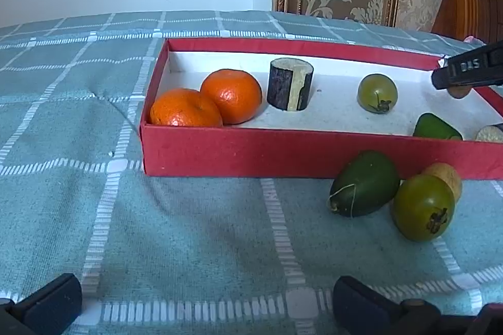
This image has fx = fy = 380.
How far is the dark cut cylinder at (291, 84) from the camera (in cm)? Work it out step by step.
Real size: about 3.2 cm
Edges: (268, 81), (310, 87)
Size in the image = sqrt((310 - 268)^2 + (87 - 81)^2) = 42 px
Distance = focal length * real size / size in the image = 380 * 3.2 / 42 = 29.0 cm
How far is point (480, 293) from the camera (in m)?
0.146
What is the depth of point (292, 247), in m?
0.177
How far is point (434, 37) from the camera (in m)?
0.608
